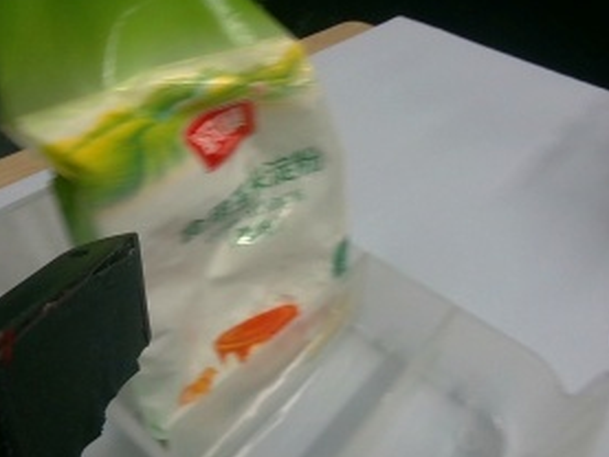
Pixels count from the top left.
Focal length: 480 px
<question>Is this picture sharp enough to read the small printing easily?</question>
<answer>No, the image is blurry and the small printing is hard to make out.</answer>
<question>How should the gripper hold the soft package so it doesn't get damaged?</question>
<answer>Gently, without squeezing too hard.</answer>
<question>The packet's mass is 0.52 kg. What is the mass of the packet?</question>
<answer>0.52 kg</answer>
<question>Please report the distance between the lens and the surface at 245,18. (in inches) Return JSON.</question>
<answer>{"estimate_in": 7.3}</answer>
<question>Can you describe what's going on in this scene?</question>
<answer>A shiny packet with printed designs stands in or over a clear plastic container, with a dark gripper finger at the left edge. A plain white surface lies behind it, and the background beyond is dark.</answer>
<question>Which one is closer to the lens, the surface at 97,176 or the bag @ 190,181, in this image? Return JSON.</question>
<answer>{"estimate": "surface at 97,176"}</answer>
